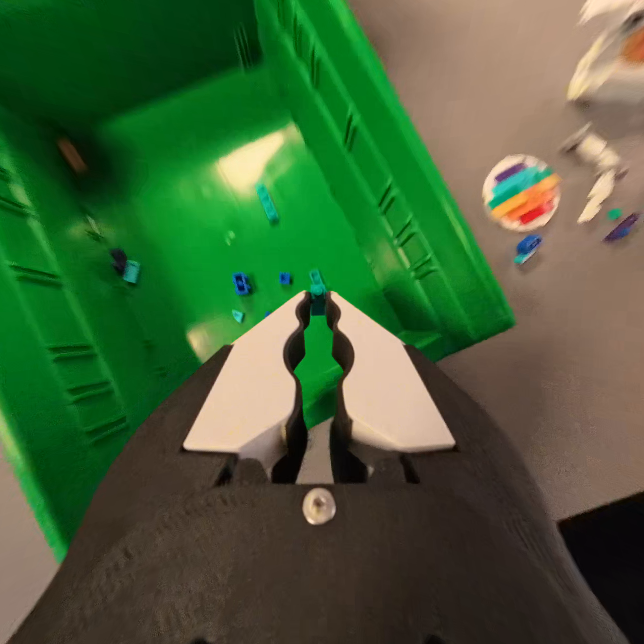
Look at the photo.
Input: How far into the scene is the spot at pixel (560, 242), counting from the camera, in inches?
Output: 9.1 inches
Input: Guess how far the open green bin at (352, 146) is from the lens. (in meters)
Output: 0.168 meters
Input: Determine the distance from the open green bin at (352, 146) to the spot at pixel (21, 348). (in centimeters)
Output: 20.3 centimeters
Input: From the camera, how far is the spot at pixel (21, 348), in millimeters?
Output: 125 millimeters
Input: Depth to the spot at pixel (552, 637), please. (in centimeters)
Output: 3.7 centimeters
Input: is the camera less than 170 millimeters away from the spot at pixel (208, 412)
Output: yes
